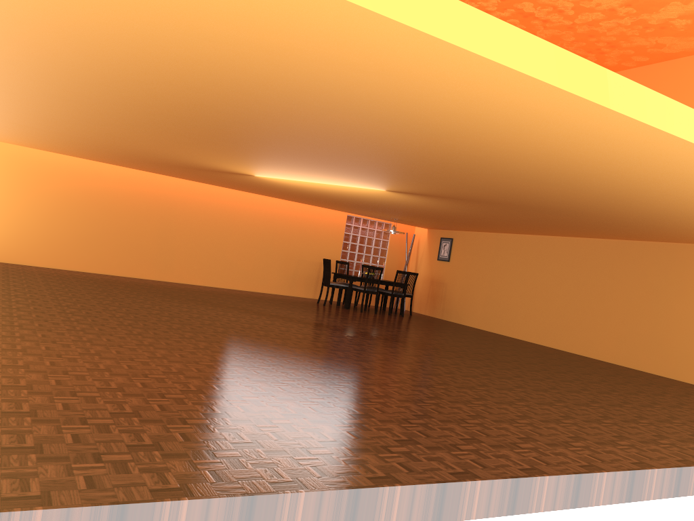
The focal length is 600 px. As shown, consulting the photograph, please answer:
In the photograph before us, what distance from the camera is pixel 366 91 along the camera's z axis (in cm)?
312

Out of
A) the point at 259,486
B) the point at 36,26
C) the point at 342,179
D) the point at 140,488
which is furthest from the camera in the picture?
the point at 342,179

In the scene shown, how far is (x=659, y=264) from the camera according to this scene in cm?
789

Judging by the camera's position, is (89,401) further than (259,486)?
Yes

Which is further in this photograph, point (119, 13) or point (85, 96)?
point (85, 96)

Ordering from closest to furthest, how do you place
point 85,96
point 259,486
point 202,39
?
point 259,486
point 202,39
point 85,96

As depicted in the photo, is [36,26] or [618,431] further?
[618,431]

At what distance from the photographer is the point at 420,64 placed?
101 inches

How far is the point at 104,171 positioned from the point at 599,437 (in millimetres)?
8328

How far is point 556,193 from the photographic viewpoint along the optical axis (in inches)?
212

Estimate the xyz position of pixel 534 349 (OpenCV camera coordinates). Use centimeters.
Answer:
(264, 126, 848)

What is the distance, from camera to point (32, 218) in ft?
29.8

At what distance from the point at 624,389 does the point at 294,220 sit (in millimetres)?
6753

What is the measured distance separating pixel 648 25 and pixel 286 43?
6.36 m

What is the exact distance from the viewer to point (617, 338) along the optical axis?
8.27 meters

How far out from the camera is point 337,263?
11.2 metres

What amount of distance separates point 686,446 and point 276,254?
816cm

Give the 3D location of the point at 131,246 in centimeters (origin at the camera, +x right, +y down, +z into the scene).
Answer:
(-351, -23, 982)

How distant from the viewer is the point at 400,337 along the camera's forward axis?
738 centimetres

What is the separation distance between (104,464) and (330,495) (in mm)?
803

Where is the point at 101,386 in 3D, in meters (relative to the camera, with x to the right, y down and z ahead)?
(-1.26, 0.64, 3.08)

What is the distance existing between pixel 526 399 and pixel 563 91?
8.74ft

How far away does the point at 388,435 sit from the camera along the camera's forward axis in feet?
9.91
